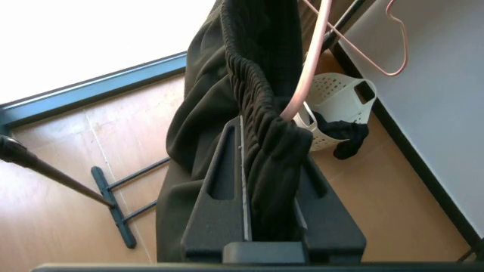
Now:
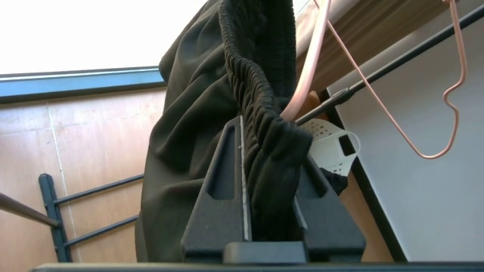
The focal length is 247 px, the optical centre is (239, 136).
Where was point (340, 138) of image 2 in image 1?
[356, 87]
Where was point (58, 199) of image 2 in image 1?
[109, 185]
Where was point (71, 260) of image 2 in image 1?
[130, 232]
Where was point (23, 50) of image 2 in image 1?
[55, 67]
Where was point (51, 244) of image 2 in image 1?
[112, 220]
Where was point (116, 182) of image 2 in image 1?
[152, 165]
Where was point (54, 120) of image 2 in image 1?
[92, 122]
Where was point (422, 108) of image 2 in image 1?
[442, 38]
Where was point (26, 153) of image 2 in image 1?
[77, 153]
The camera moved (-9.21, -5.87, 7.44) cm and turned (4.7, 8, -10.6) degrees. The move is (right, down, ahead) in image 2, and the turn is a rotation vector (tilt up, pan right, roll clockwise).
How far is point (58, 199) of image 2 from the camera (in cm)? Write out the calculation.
Match in image 1: (109, 185)
Lens distortion: small
Without the rotation = (109, 185) rotated by (-4.7, -8, 10.6) degrees = (49, 181)
Shift in y = 181 - 199 = -18 px
Pixels from centre = 181 - 136 = 45 px
Depth = (focal length * move down - pixels from centre * move ahead) / shift = (247 * (-5.87) - 45 * 7.44) / (-18) = (-1449.89 - 334.8) / (-18) = -1784.69 / (-18) = 99.1 cm
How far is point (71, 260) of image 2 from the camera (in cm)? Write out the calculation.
Match in image 1: (130, 232)
Lens distortion: small
Without the rotation = (130, 232) rotated by (-4.7, -8, 10.6) degrees = (61, 237)
Shift in y = 237 - 260 = -23 px
Pixels from centre = 237 - 136 = 101 px
Depth = (focal length * move down - pixels from centre * move ahead) / shift = (247 * (-5.87) - 101 * 7.44) / (-23) = (-1449.89 - 751.44) / (-23) = -2201.33 / (-23) = 95.7 cm
